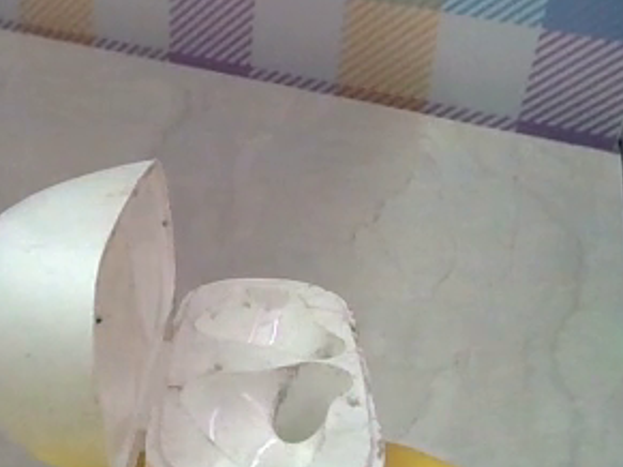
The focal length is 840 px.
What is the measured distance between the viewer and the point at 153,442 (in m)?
0.068

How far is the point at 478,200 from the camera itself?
2.084 feet

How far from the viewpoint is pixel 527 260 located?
0.577 m

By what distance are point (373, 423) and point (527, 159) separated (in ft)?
2.137

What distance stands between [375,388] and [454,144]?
0.302 metres

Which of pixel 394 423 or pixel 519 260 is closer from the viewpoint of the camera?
pixel 394 423

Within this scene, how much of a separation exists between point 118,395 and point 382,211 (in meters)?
0.547

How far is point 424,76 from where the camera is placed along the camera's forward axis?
792mm

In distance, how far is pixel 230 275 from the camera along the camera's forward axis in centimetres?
54.9

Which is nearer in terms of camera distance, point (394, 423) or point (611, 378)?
point (394, 423)

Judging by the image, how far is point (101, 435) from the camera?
6.4 cm

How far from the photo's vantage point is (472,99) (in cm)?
79.2

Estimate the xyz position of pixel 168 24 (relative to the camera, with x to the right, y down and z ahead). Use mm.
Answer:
(-145, -211, 833)

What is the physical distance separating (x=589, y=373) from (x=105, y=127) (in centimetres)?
40.6

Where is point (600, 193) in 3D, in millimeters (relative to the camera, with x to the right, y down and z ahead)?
(222, -31, 663)

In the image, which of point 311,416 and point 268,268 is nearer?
point 311,416

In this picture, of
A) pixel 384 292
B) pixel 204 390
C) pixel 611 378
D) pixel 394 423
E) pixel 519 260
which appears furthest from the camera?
pixel 519 260

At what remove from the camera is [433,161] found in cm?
67.6

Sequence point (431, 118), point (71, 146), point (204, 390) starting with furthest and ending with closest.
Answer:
point (431, 118) > point (71, 146) > point (204, 390)

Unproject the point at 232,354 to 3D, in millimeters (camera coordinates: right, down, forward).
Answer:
(-7, 11, 77)

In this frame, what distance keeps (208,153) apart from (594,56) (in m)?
0.351

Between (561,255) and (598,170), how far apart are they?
0.459 feet

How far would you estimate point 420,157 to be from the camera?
2.235 feet
